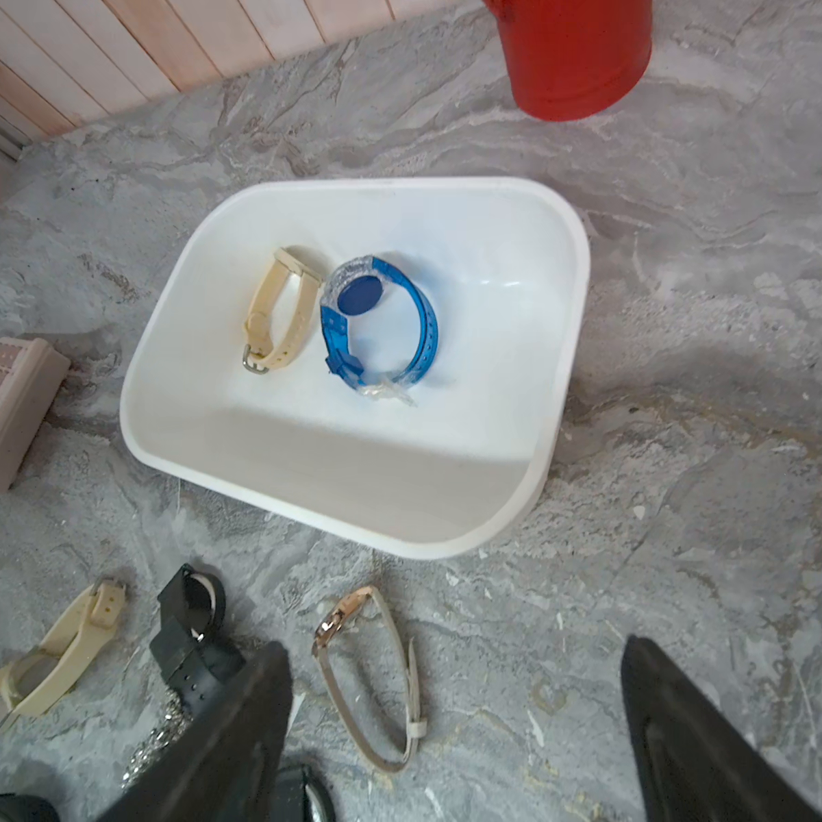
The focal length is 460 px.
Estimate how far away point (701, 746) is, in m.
0.066
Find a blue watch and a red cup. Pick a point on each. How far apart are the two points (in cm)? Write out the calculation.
Blue watch: pixel (354, 286), depth: about 27.9 cm
Red cup: pixel (578, 46), depth: about 26.0 cm
Gap across the image: about 17.9 cm
Depth gap = 27.9 - 26.0 = 1.9 cm
Total distance = sqrt(gap across the image^2 + depth gap^2) = sqrt(17.9^2 + 1.9^2) = 18.0 cm
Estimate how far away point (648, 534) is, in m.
0.212
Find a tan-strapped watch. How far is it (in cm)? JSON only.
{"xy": [354, 601], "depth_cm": 22.7}
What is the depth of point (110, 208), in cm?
48.7
